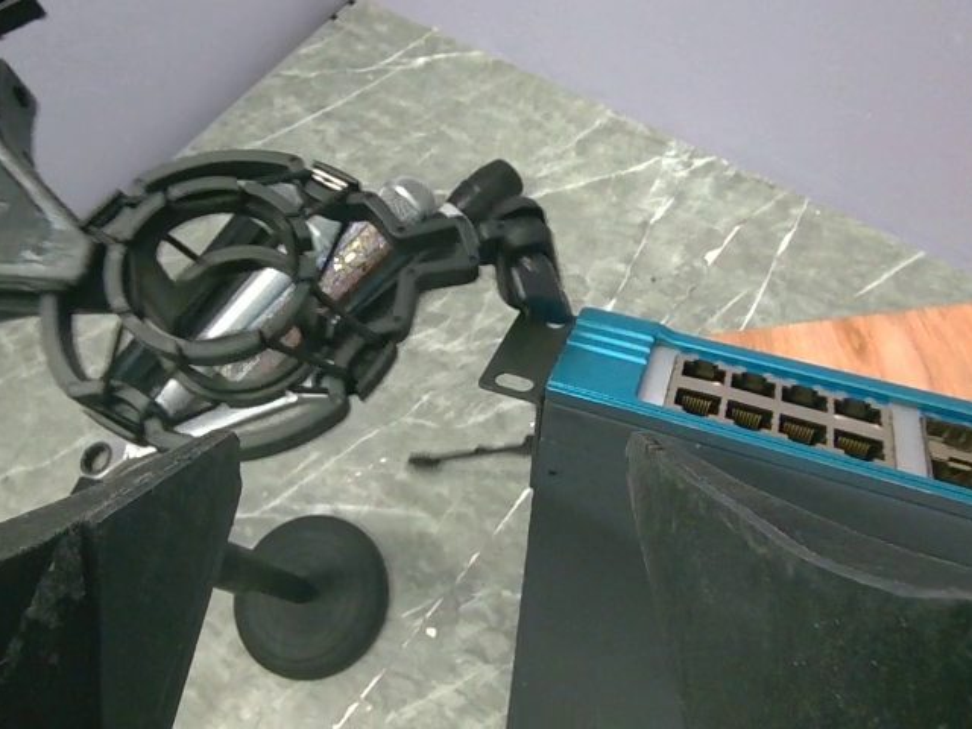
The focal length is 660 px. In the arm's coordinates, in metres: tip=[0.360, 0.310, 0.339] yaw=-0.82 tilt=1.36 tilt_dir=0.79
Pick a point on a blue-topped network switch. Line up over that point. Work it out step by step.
Blue-topped network switch: pixel (787, 409)
Spot straight below the gripper: (537, 619)
Offset right in the picture ≈ 0.091 m
Offset up in the picture ≈ 0.020 m
Picture right, in the arm's axes = (cos(yaw), sin(yaw)) = (cos(-0.82), sin(-0.82)) = (0.682, -0.731)
Picture up, in the arm's axes = (-sin(yaw), cos(yaw)) = (0.731, 0.682)
Move = offset right × picture right + offset up × picture up = 0.091 × (0.682, -0.731) + 0.020 × (0.731, 0.682) = (0.077, -0.053) m
Target = tip + move = (0.360, 0.310) + (0.077, -0.053) = (0.437, 0.257) m
Distance to move = √(0.077² + (-0.053)²) = 0.093 m
Lined up already (within 0.02 m)? 0.093 ≥ 0.02, so no
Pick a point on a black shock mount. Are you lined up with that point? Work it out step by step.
Black shock mount: pixel (240, 164)
Spot straight below the gripper: (537, 619)
Offset right in the picture ≈ -0.055 m
Offset up in the picture ≈ 0.084 m
Picture right, in the arm's axes = (cos(yaw), sin(yaw)) = (cos(-0.82), sin(-0.82)) = (0.682, -0.731)
Picture up, in the arm's axes = (-sin(yaw), cos(yaw)) = (0.731, 0.682)
Move = offset right × picture right + offset up × picture up = -0.055 × (0.682, -0.731) + 0.084 × (0.731, 0.682) = (0.024, 0.097) m
Target = tip + move = (0.360, 0.310) + (0.024, 0.097) = (0.384, 0.407) m
Distance to move = √(0.024² + 0.097²) = 0.100 m
Lined up (within 0.02 m)? 0.100 ≥ 0.02, so no
